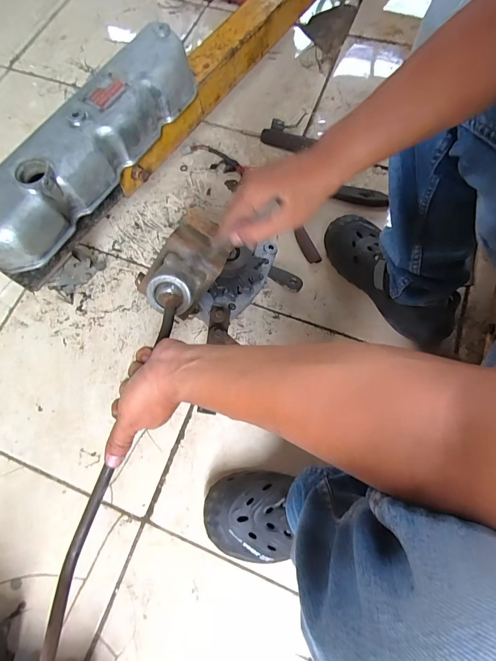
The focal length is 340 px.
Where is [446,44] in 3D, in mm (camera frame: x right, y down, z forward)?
(143, -207, 240)

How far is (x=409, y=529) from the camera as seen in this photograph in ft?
0.58

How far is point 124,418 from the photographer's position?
1.068ft

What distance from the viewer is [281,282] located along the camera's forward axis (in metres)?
0.65

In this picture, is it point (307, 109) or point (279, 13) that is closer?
point (279, 13)

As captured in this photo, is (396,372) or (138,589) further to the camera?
(138,589)

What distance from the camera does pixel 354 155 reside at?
299 mm

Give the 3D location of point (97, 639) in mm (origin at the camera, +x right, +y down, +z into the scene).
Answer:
(-212, 430, 495)

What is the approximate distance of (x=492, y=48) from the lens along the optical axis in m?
0.23

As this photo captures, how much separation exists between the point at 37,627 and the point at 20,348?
0.42 meters

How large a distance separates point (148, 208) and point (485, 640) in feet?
2.45

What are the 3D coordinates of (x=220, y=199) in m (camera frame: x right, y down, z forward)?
(-0.059, -0.283, 0.713)

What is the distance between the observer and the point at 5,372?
0.59 m

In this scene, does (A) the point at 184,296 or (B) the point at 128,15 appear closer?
(A) the point at 184,296

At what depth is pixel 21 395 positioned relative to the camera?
582 millimetres

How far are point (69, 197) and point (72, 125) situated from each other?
0.10m

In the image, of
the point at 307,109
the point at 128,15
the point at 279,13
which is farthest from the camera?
the point at 128,15

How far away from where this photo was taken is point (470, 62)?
242 mm

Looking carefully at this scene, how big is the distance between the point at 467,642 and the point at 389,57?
1094 millimetres

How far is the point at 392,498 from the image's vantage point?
21.0 cm

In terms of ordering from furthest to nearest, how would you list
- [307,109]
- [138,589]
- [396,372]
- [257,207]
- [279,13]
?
[307,109] → [279,13] → [138,589] → [257,207] → [396,372]

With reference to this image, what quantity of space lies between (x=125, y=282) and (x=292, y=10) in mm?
650

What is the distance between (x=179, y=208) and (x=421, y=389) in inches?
24.85
